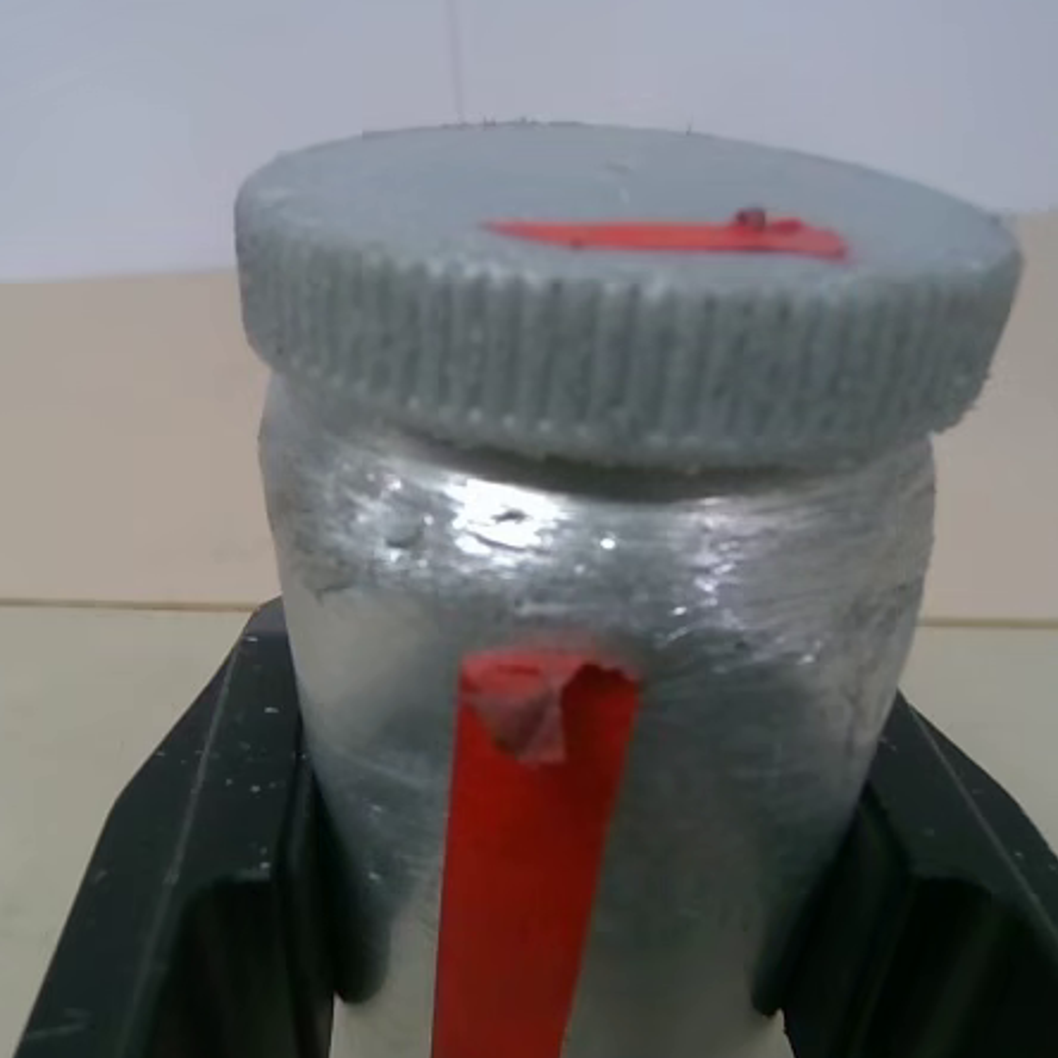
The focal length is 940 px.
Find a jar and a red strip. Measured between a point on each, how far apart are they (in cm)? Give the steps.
Jar: pixel (668, 503), depth: about 5.3 cm
Red strip: pixel (511, 954), depth: about 5.9 cm
Difference in the image plane: about 2.9 cm
Depth difference = 5.9 - 5.3 = 0.6 cm
Total distance = sqrt(difference in the image plane^2 + depth difference^2) = sqrt(2.9^2 + 0.6^2) = 3.0 cm
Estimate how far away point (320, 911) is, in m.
0.066
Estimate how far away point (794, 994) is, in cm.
7.0
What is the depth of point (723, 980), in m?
0.064
